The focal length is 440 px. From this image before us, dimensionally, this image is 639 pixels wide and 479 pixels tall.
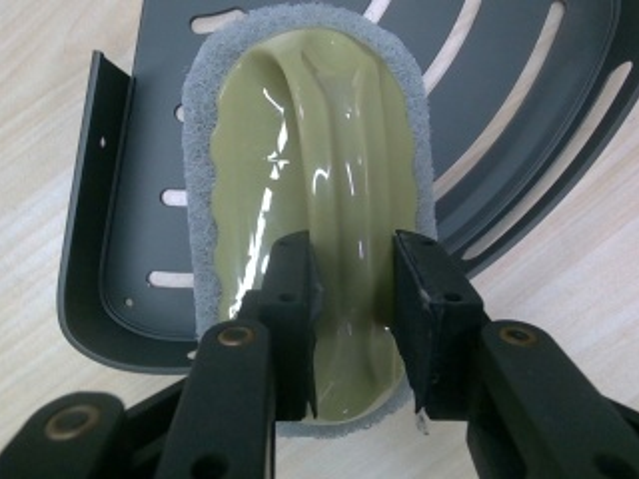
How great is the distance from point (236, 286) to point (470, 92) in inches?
6.12

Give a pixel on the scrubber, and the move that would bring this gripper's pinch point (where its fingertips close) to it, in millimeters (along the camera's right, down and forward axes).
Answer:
(318,130), offset (-8, -32, -16)

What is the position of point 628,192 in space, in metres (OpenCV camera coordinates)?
(0.157, -0.024, 0.222)

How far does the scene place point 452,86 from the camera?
0.692ft

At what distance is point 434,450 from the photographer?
231mm

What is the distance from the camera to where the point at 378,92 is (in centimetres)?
11.1

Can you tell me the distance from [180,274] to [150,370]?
0.166ft

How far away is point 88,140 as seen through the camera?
168 mm

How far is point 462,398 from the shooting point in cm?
8.1

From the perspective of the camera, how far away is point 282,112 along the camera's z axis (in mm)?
110

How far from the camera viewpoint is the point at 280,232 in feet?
0.380

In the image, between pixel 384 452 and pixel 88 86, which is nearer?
pixel 88 86

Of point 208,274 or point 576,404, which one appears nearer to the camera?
point 576,404

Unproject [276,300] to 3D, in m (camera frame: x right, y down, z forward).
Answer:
(-0.008, 0.011, 0.076)

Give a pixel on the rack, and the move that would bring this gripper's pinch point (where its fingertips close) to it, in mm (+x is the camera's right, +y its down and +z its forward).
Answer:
(114, 248), offset (-106, -3, 93)

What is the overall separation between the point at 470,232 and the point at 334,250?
137 millimetres

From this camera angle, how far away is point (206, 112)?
0.129 metres

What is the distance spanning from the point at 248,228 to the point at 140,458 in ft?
0.228

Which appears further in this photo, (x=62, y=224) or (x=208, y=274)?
(x=62, y=224)
